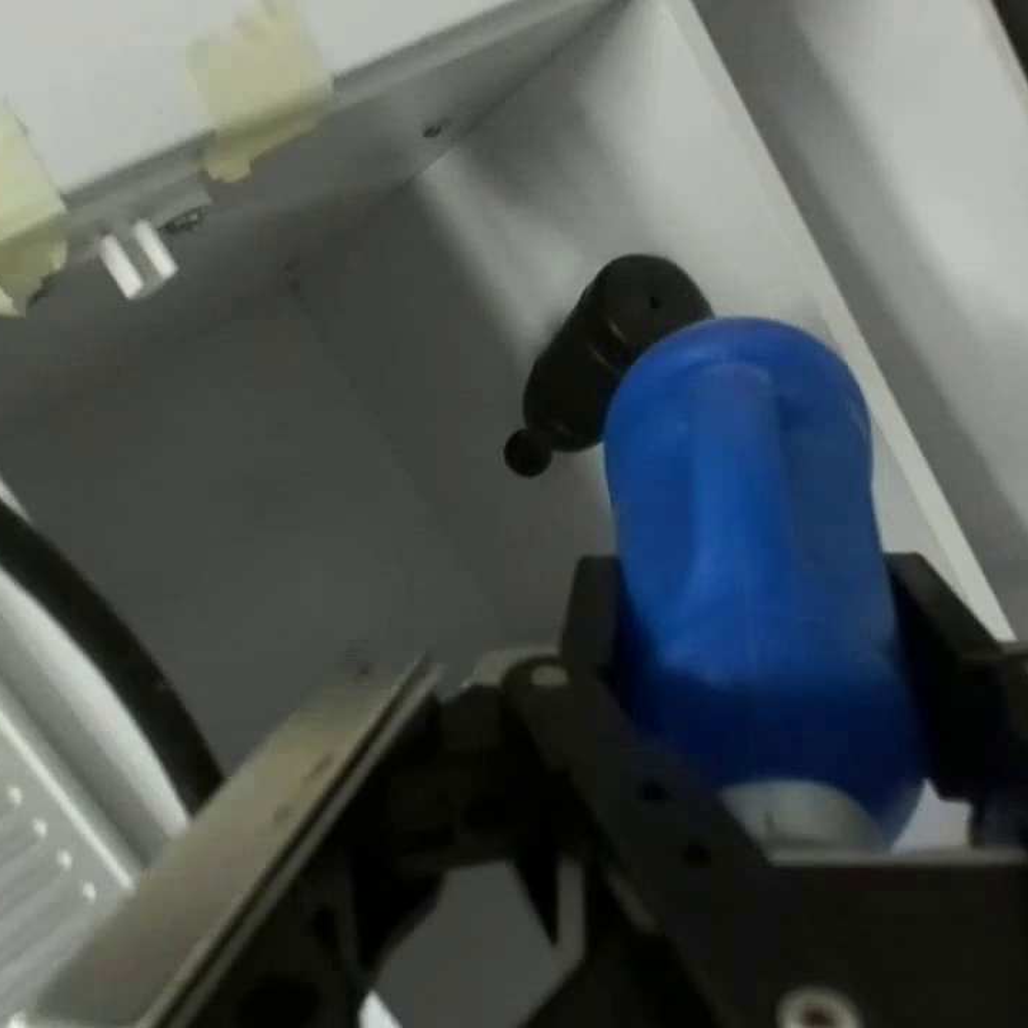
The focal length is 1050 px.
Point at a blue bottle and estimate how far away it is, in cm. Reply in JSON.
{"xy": [761, 658], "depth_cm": 13.0}
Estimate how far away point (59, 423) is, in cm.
40.4
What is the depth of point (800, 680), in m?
0.128
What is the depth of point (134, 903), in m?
0.088
